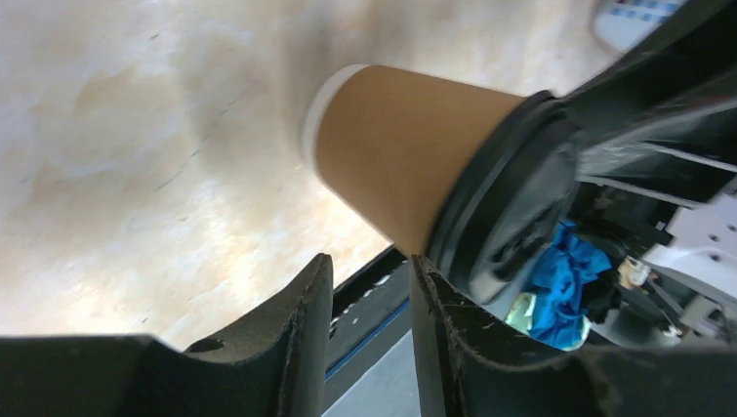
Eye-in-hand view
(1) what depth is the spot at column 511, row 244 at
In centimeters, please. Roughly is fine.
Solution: 16 centimeters.
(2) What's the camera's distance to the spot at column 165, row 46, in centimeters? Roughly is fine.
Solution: 13 centimeters.
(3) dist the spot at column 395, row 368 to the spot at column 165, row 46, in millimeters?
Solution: 422 millimeters.
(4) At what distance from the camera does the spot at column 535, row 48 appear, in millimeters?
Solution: 347 millimeters.
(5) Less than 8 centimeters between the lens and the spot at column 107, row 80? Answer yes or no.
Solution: No.
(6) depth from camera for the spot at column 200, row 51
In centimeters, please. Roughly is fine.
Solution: 14 centimeters.
